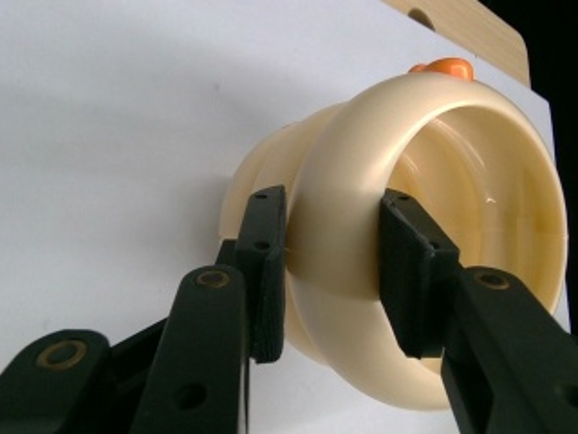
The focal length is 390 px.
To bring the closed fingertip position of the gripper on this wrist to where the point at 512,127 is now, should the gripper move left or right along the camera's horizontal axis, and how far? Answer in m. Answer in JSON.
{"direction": "right", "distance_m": 0.061}

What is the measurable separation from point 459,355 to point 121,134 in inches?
6.61

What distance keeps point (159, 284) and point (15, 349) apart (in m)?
0.059

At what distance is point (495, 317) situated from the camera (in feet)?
0.204

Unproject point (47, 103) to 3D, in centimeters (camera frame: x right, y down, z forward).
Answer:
(-10.1, -4.7, 16.6)

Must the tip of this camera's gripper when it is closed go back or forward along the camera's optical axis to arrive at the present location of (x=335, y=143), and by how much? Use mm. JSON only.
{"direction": "back", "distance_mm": 17}

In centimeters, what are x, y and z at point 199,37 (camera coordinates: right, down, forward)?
(-4.8, -9.7, 21.1)

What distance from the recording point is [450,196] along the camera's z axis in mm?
166

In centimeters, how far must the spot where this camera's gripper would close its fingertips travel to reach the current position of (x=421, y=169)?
7.5

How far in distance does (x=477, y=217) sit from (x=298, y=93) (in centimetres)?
13.8

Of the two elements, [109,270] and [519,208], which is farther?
[109,270]

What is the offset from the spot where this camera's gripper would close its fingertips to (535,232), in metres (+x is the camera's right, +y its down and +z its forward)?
(0.081, -0.001, 0.034)

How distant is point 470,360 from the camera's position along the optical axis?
0.068m

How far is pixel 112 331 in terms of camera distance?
17.1cm

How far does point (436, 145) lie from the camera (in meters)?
0.156

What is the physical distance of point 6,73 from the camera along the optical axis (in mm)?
158

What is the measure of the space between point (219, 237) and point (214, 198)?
2.1 centimetres

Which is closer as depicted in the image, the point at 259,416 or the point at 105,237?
the point at 105,237

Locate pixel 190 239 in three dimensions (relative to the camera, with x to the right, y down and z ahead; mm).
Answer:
(-49, 11, 197)

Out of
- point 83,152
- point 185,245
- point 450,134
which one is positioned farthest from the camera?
point 185,245

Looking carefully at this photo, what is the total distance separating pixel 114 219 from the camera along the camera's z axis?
17.7 centimetres

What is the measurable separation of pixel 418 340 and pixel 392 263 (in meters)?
0.018

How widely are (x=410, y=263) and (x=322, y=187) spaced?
28 mm

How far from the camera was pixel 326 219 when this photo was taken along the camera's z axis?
0.306 ft

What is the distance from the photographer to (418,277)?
0.076m

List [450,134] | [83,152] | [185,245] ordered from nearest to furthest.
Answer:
[450,134] → [83,152] → [185,245]

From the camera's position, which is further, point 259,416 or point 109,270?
point 259,416
